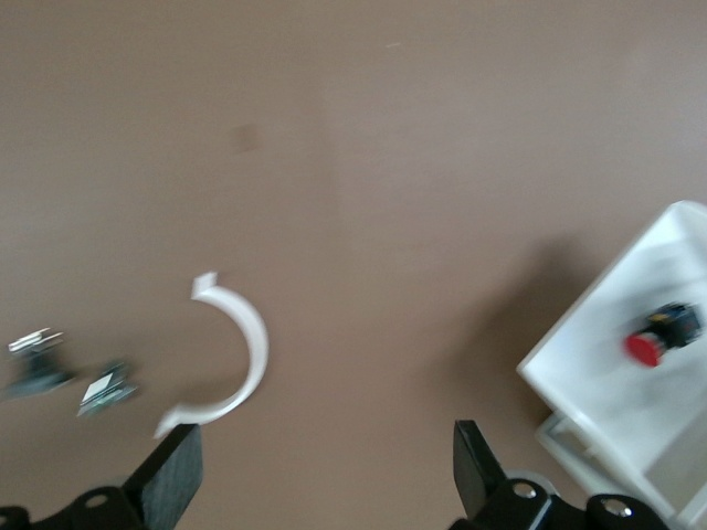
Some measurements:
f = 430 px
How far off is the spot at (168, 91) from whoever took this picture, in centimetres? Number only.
48.4

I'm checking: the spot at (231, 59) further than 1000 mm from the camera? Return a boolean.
False

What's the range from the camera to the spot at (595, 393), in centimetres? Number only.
45.6

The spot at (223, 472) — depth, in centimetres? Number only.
54.0

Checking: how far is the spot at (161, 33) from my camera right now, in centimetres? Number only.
47.6

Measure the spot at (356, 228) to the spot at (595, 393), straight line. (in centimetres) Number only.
32.9

